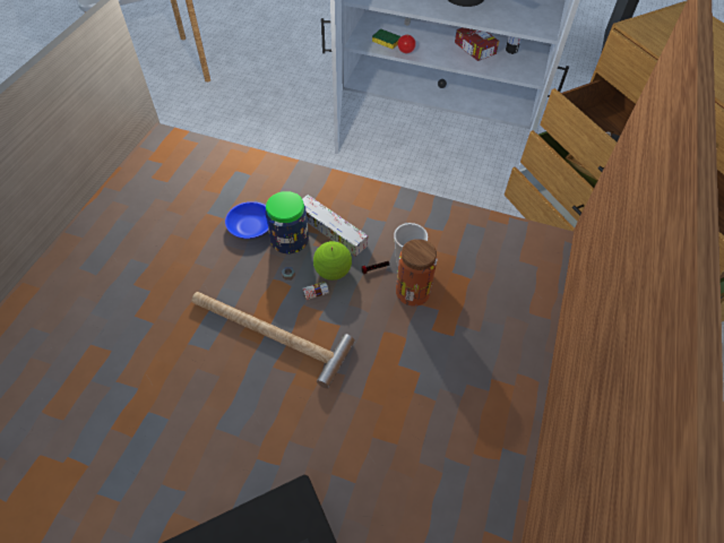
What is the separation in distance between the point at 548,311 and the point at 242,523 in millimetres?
717

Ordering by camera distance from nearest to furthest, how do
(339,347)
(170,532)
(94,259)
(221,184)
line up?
(170,532), (339,347), (94,259), (221,184)

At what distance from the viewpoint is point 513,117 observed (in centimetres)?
248.1

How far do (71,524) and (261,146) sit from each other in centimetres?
172.1

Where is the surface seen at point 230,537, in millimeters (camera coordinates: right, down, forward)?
(-211, 427, 905)

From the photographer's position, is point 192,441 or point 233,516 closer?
point 233,516

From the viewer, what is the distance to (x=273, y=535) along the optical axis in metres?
0.908

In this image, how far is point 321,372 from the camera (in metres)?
1.066

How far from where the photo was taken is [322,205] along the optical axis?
1293mm

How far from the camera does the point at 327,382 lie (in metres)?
1.052

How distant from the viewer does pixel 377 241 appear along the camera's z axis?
128.1 centimetres

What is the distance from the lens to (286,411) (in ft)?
3.421

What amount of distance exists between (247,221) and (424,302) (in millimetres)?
454

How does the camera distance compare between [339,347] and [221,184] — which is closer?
[339,347]

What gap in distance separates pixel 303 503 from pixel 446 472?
25.0 cm

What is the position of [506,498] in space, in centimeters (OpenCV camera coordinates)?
(24.5, 38.5, 95.9)

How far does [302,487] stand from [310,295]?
0.382 metres

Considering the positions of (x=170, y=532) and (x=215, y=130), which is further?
(x=215, y=130)

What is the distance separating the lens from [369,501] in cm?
95.2

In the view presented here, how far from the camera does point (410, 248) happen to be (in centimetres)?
109.0

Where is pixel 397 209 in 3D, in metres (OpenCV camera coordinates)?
(0.085, -0.146, 1.339)

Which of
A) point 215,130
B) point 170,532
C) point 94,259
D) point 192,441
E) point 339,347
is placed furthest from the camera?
point 215,130

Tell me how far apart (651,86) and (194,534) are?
105.6cm
